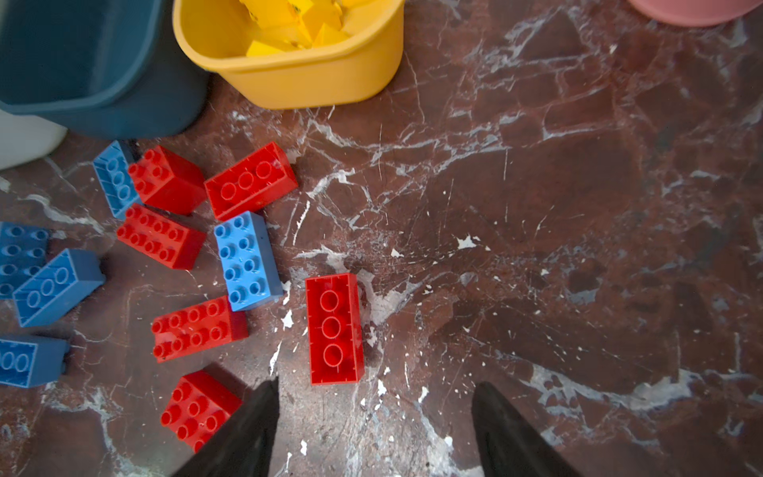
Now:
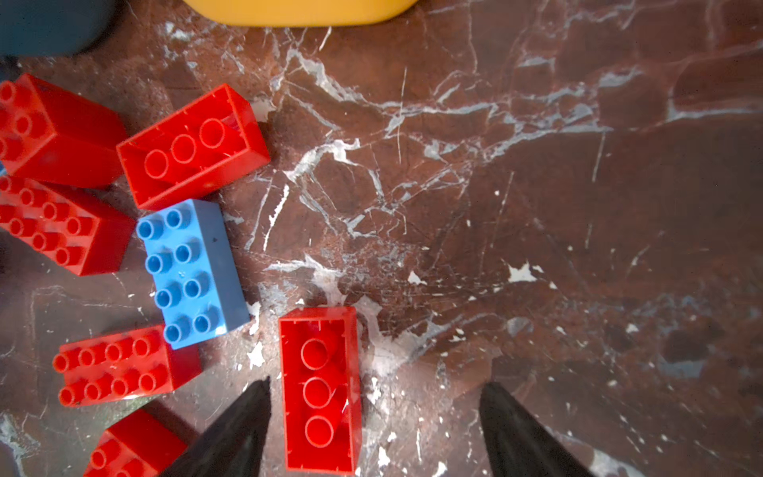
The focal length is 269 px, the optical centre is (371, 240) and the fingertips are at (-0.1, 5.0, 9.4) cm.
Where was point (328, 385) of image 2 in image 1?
[338, 321]
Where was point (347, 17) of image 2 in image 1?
[344, 99]
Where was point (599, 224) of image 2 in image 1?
[512, 205]
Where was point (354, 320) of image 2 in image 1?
[355, 282]
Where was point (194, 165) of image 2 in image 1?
[251, 190]
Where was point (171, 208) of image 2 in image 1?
[236, 217]
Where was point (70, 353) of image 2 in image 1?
[163, 320]
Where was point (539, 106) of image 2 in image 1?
[465, 138]
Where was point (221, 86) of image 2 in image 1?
[270, 143]
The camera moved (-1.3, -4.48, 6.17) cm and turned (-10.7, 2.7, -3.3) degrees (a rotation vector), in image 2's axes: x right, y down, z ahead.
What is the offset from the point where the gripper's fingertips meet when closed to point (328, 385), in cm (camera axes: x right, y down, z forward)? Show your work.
In image 1: (338, 321)
Lens distortion: small
Without the rotation = (338, 321) rotated by (10.7, -2.7, 3.3) degrees = (323, 267)
Disparity in y = 267 - 385 = -118 px
Pixels from centre = 267 - 240 = 27 px
Depth = (focal length * move down - pixels from centre * move ahead) / disparity = (269 * (-4.48) - 27 * 6.17) / (-118) = (-1205.12 - 166.59) / (-118) = -1371.71 / (-118) = 11.6 cm
Right of the camera ≈ -1.9 cm
Down from the camera ≈ 5.8 cm
Offset = (right, down, depth) - fingertips = (-1.9, 5.8, 11.6) - (-0.1, 5.0, 9.4) = (-1.8, 0.8, 2.2) cm
Between the fingers? no
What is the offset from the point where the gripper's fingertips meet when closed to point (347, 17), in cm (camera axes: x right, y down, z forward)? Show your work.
In image 1: (344, 99)
Lens distortion: small
Without the rotation = (344, 99) rotated by (10.7, -2.7, 3.3) degrees = (338, 24)
Disparity in x = 338 - 347 = -9 px, too small to triangulate
Estimated depth ≈ 12.3 cm
Right of the camera ≈ -1.1 cm
Down from the camera ≈ -9.5 cm
Offset = (right, down, depth) - fingertips = (-1.1, -9.5, 12.3) - (-0.1, 5.0, 9.4) = (-1.0, -14.5, 2.9) cm
Between the fingers? no
